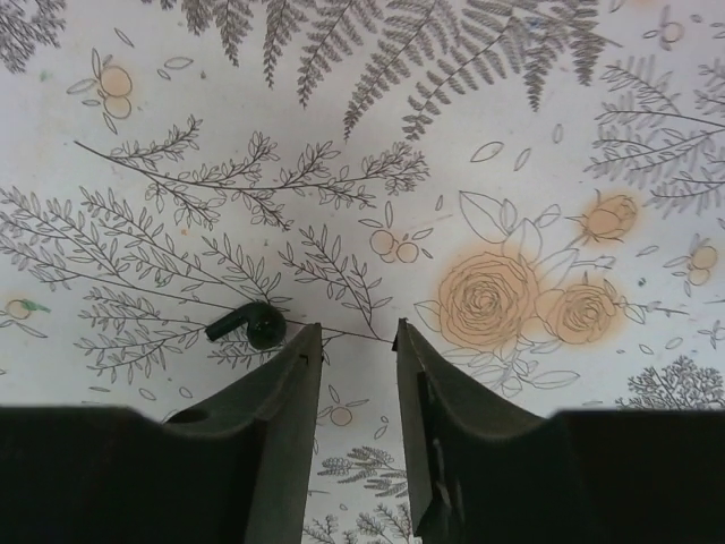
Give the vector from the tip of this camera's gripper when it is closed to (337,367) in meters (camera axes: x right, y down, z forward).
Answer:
(-0.009, 0.018, 0.033)

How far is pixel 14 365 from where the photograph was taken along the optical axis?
174mm

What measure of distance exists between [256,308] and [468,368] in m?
0.090

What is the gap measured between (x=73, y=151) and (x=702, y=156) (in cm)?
22.7

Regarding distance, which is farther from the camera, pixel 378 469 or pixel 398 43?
pixel 378 469

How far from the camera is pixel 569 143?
6.29 inches

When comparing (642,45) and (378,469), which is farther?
(378,469)

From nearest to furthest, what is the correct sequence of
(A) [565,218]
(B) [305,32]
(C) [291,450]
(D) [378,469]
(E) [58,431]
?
1. (E) [58,431]
2. (C) [291,450]
3. (B) [305,32]
4. (A) [565,218]
5. (D) [378,469]

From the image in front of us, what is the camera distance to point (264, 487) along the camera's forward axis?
6.3 cm

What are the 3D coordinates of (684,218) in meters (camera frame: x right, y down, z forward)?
(0.125, -0.023, 0.171)

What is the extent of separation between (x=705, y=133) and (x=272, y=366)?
174mm

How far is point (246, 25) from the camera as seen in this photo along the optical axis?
0.470 feet

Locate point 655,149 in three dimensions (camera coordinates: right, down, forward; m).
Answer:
(0.108, -0.047, 0.162)

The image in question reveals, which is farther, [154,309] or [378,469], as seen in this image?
[378,469]

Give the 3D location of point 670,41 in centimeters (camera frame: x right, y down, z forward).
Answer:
(10.6, -8.1, 15.1)

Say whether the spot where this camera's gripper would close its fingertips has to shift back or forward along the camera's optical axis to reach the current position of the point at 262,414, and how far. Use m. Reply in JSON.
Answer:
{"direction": "back", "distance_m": 0.075}

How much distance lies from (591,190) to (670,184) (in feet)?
0.100

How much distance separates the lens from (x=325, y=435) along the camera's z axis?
19.1 centimetres

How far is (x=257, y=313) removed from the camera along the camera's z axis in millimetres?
168

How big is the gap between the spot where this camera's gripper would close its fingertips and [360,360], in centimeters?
3.5

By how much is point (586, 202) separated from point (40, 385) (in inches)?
8.91

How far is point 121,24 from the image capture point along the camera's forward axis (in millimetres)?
141

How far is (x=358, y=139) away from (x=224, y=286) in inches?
2.90

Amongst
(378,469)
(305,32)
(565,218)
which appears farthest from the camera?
(378,469)

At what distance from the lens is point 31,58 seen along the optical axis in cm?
14.3

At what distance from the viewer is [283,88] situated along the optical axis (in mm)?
149

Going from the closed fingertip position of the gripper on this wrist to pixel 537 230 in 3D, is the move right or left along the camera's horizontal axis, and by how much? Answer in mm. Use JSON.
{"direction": "right", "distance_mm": 68}
